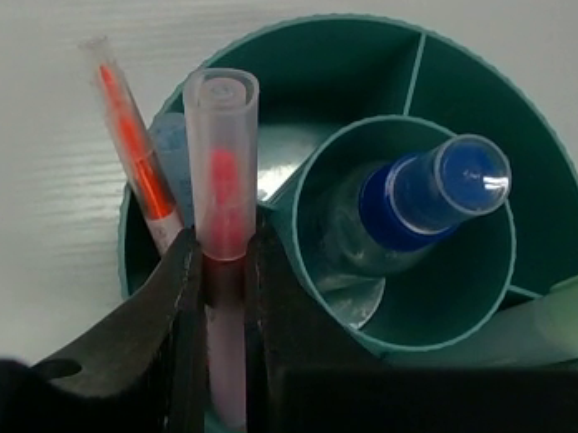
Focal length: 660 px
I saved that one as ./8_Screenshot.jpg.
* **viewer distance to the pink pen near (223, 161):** 119 millimeters
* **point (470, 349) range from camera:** 210 millimeters
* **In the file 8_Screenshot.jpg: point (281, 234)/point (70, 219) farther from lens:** point (70, 219)
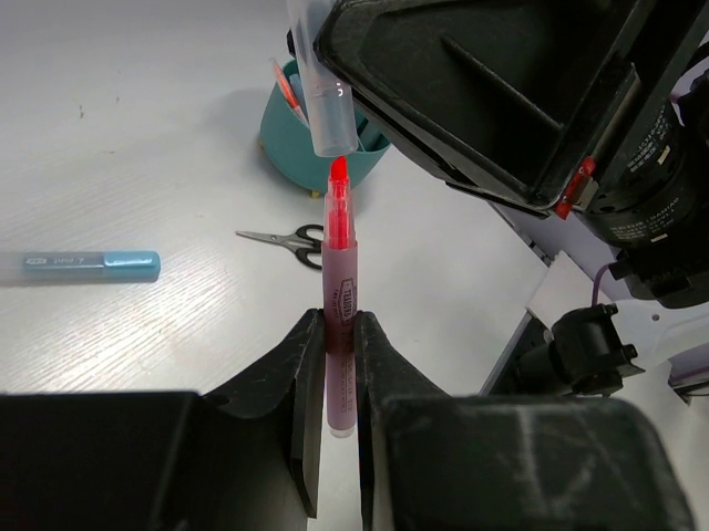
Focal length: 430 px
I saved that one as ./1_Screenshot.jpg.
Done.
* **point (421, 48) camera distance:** 113 millimeters
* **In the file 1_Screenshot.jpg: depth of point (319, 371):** 116 millimeters
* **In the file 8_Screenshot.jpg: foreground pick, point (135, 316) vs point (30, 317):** point (135, 316)
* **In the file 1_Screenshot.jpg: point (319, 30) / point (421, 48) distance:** 28 millimeters
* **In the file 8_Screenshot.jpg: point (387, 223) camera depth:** 160 millimeters
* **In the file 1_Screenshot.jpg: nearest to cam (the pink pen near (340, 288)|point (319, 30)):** point (319, 30)
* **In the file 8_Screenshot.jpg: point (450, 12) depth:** 330 millimeters
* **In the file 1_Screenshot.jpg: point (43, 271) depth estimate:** 337 millimeters
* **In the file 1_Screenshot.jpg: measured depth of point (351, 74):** 107 millimeters
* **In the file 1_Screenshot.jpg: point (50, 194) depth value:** 380 millimeters
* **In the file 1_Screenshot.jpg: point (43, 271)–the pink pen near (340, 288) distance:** 318 millimeters
